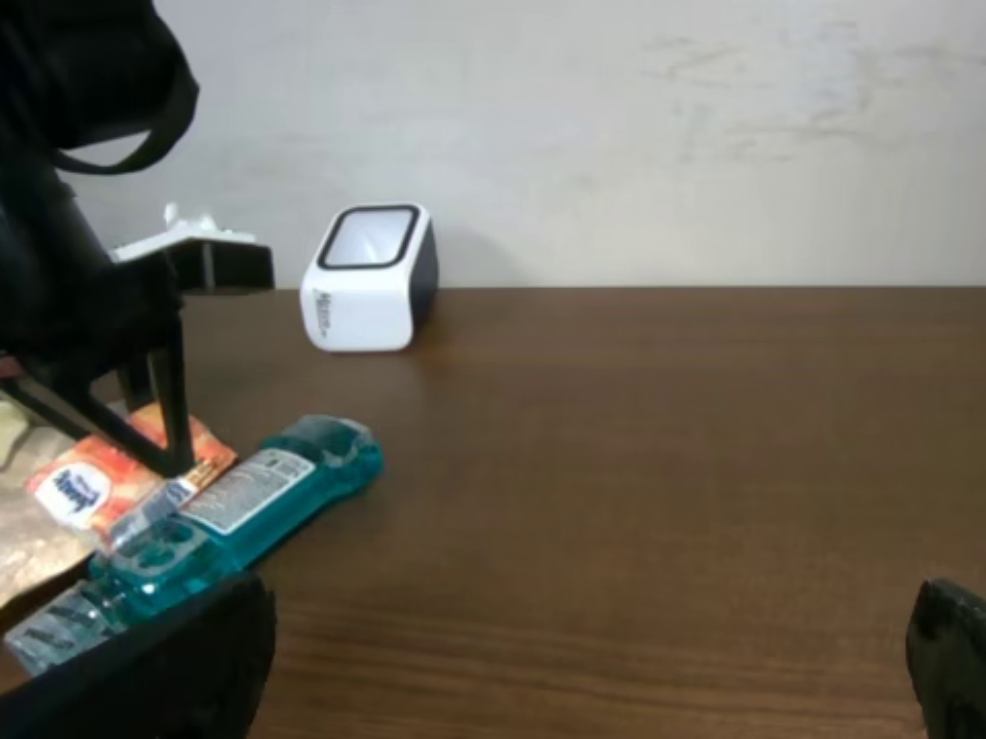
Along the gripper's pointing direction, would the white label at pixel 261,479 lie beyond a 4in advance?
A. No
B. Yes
B
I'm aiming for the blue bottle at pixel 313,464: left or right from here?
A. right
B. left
B
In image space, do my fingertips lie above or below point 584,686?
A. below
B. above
B
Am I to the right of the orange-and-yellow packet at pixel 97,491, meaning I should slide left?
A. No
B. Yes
B
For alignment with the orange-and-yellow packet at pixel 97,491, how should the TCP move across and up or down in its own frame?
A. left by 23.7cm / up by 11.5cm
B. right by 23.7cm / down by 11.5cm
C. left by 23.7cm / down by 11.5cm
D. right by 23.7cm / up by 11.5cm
C
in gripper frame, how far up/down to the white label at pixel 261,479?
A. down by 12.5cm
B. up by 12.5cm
A
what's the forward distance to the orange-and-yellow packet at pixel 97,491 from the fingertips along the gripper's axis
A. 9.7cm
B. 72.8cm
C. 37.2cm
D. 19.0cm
D
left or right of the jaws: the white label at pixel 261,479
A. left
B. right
A
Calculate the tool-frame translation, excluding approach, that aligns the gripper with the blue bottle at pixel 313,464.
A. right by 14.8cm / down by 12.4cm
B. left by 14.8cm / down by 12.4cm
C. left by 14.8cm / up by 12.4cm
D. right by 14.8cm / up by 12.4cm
B
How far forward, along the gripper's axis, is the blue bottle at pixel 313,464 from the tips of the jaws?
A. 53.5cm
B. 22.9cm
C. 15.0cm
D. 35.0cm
B
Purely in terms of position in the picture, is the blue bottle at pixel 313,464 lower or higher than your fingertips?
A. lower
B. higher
B
